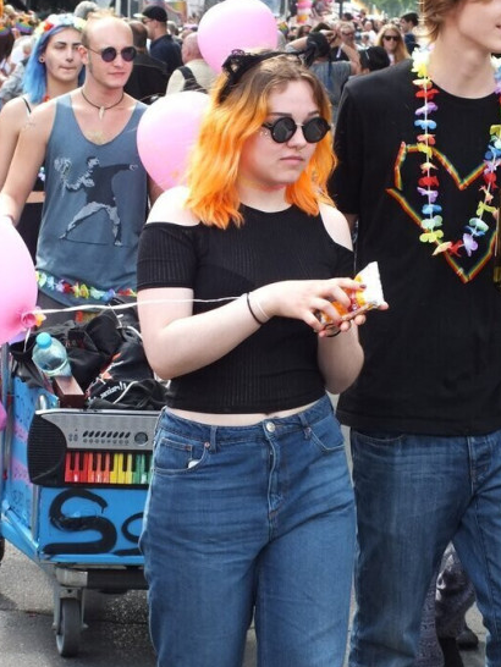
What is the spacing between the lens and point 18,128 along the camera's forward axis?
20.0 ft

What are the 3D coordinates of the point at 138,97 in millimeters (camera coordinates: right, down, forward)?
(-696, -1470, 10445)

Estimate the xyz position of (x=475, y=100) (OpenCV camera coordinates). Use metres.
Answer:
(0.51, -0.52, 3.79)

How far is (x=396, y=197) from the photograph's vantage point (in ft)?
12.3

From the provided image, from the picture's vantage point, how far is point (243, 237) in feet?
11.6

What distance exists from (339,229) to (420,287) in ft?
0.76

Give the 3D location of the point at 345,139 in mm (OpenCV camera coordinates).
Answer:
(215, -439, 3821)

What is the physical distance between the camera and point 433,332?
12.3ft

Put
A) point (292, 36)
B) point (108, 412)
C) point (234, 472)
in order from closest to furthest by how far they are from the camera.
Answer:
point (234, 472) → point (108, 412) → point (292, 36)

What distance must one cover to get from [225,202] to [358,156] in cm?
44

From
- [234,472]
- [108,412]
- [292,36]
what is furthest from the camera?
[292,36]

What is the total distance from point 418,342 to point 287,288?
53cm

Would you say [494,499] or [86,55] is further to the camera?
[86,55]

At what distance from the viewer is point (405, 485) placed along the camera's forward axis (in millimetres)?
3729

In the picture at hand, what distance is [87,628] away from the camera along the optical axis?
5844 mm

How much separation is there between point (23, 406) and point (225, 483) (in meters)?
2.25

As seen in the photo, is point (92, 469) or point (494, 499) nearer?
point (494, 499)

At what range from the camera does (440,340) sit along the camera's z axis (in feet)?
12.3

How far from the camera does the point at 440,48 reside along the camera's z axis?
380 centimetres

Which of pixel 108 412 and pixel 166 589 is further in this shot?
pixel 108 412

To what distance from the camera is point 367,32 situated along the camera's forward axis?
141 feet

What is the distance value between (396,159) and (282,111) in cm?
37

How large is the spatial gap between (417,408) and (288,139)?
2.24 ft
